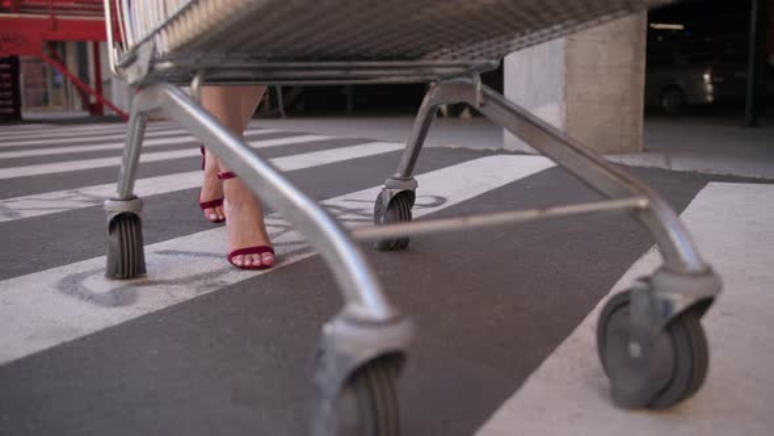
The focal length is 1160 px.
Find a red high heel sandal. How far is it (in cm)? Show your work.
Location: (247, 248)
Edge pixels: (223, 172), (256, 268)
Size in the image = sqrt((256 - 223)**2 + (268 - 172)**2) = 102 px
Physical size ~ 15.7 cm
Distance from the camera = focal length * physical size / size in the image = 1160 * 15.7 / 102 = 178.5 cm
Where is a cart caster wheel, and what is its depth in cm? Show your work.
Location: (652, 363)
Edge pixels: (597, 336), (703, 378)
Size in the image = sqrt((703 - 597)**2 + (378 - 336)**2) = 114 px
Physical size ~ 12.8 cm
Distance from the camera = focal length * physical size / size in the image = 1160 * 12.8 / 114 = 130.2 cm
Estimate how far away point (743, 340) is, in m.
1.477
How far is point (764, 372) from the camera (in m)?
1.392
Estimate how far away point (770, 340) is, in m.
1.474
